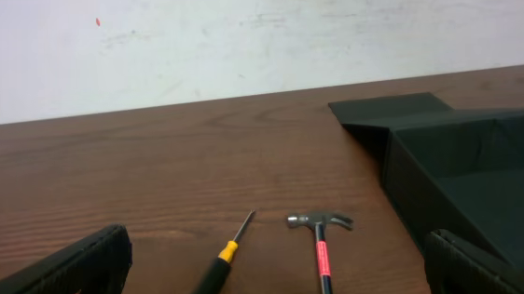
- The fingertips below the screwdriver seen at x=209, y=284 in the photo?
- no
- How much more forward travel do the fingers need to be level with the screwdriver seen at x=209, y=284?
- 10.3 cm
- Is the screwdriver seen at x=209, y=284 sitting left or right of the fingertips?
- left
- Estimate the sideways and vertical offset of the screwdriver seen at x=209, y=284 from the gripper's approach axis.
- 5.9 cm left; 15.2 cm down
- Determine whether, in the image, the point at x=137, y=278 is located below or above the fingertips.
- below
